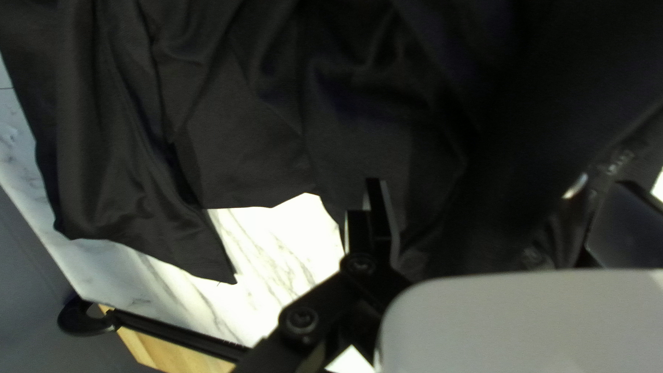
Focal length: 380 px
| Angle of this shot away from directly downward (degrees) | 40 |
